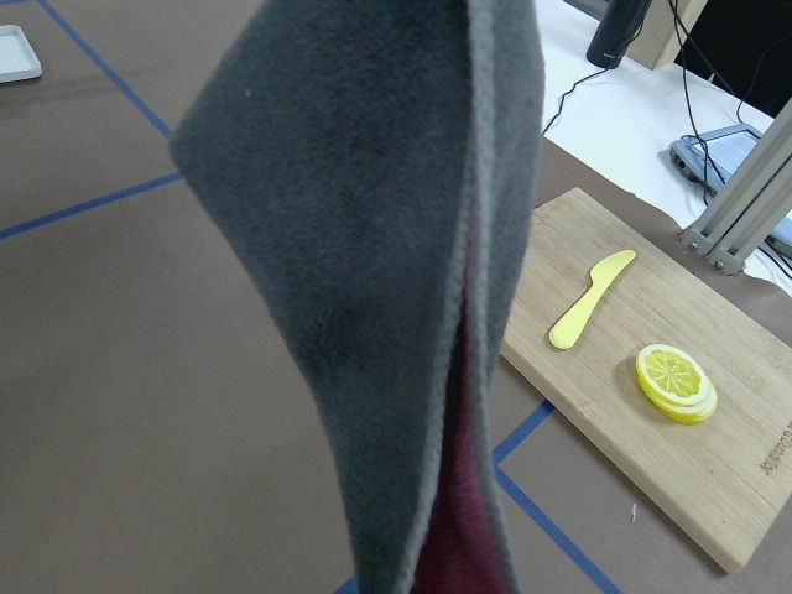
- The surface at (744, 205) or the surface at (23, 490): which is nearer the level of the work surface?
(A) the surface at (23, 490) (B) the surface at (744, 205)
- (A)
